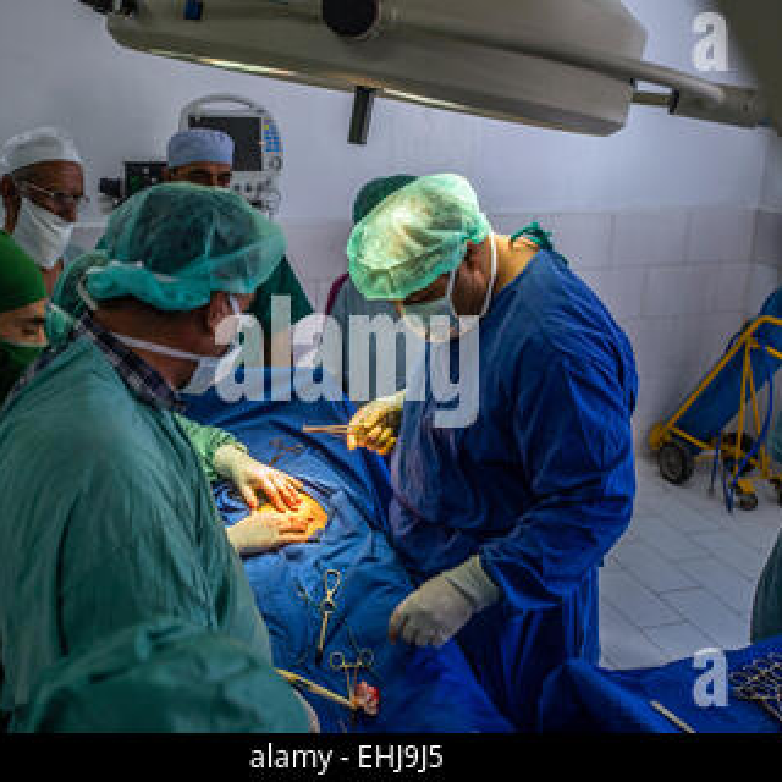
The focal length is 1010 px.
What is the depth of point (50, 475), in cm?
118.9
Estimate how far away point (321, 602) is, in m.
1.839
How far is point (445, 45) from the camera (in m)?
0.991
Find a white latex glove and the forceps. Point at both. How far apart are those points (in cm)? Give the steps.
White latex glove: at (443, 604), depth ≈ 167.4 cm
Forceps: at (328, 607), depth ≈ 182.9 cm
Gap in the image plane ≈ 19.7 cm
Depth gap = 182.9 - 167.4 = 15.5 cm
Distance = sqrt(gap in the image plane^2 + depth gap^2) = sqrt(19.7^2 + 15.5^2) = 25.1 cm
